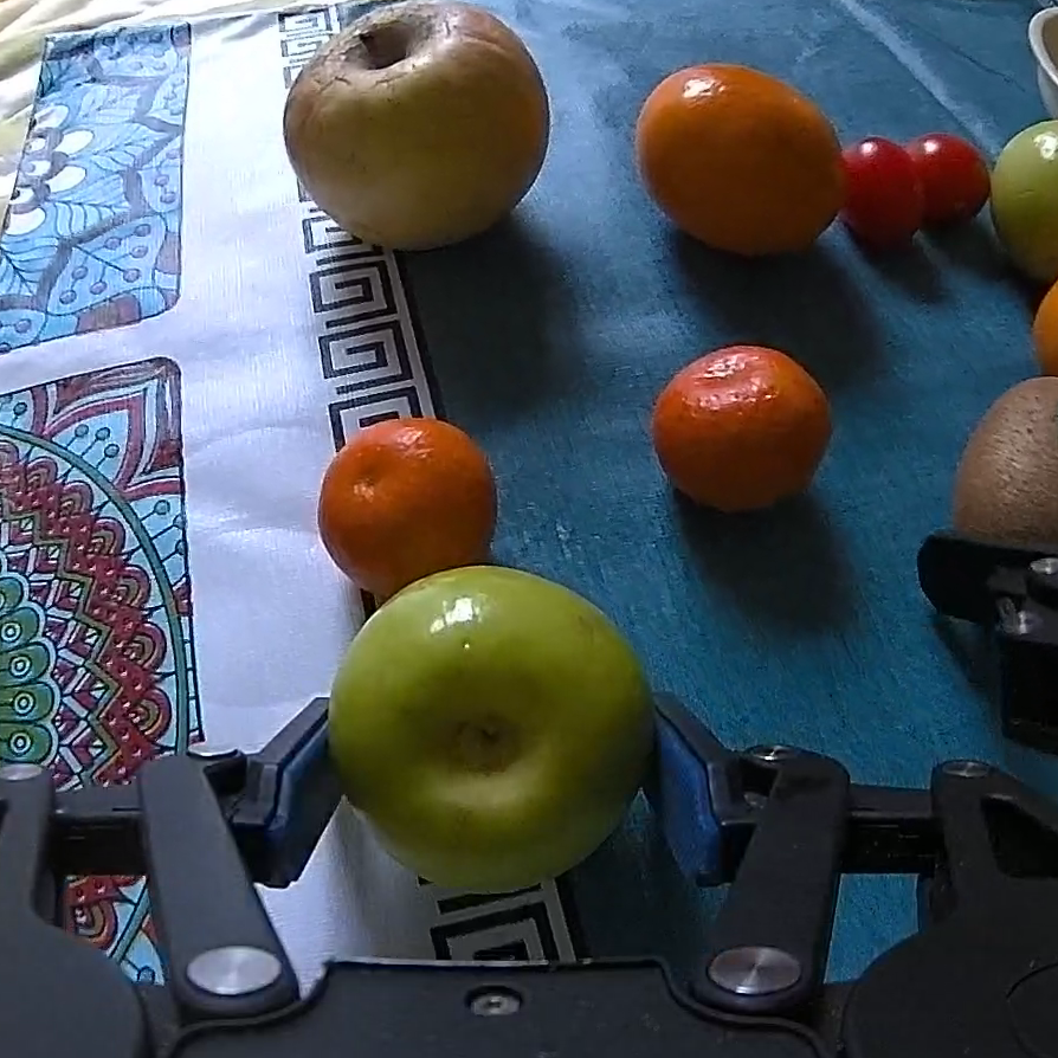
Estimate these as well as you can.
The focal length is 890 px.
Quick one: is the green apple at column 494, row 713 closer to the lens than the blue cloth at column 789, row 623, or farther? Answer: Closer.
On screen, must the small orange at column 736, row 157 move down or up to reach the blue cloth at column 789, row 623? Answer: Down.
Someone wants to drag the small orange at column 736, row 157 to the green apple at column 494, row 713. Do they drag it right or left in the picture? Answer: Left.
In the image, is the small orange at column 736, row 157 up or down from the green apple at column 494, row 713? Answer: Up.
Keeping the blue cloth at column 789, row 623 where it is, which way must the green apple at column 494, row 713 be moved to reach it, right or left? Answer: Right.
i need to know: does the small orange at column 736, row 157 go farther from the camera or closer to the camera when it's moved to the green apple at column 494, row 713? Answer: Closer.
